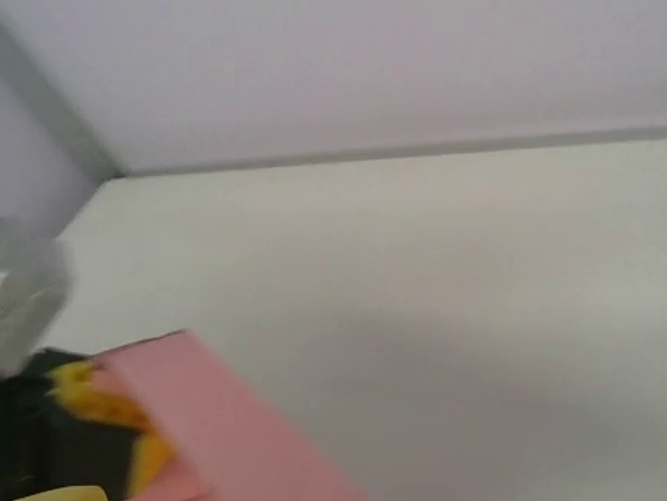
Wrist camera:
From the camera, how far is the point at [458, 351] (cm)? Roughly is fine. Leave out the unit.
42

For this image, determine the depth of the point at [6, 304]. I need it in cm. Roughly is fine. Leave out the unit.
18

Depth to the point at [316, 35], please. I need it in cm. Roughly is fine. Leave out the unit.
57

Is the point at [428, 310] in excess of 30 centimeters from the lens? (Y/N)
Y.

